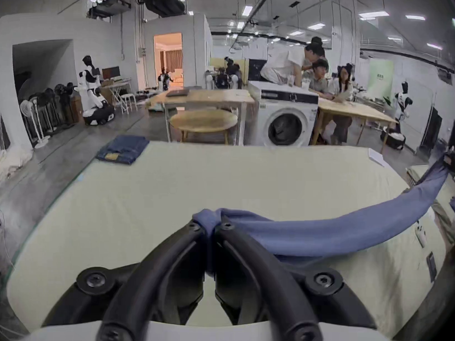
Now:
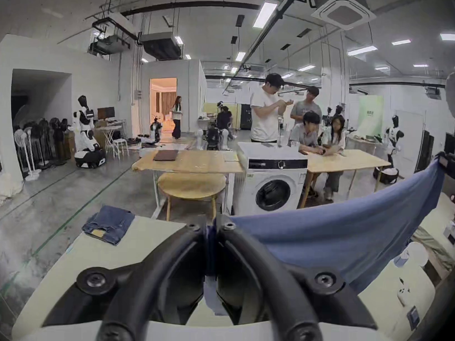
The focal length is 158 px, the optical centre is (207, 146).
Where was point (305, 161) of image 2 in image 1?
[316, 97]
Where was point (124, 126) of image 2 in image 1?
[130, 84]
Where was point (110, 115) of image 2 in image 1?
[115, 74]
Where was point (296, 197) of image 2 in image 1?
[308, 134]
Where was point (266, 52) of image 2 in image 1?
[274, 9]
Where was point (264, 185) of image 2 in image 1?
[276, 119]
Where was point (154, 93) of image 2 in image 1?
[158, 52]
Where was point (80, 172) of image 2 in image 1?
[89, 130]
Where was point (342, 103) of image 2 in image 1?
[352, 63]
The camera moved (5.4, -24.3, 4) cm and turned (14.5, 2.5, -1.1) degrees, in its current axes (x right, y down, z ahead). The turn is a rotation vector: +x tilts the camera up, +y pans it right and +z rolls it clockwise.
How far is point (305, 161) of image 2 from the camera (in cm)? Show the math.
In image 1: (316, 97)
Lens distortion: too large to triangulate
Depth ≈ 122.9 cm
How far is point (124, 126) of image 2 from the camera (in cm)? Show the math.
In image 1: (130, 84)
Lens distortion: too large to triangulate
Depth ≈ 522.5 cm
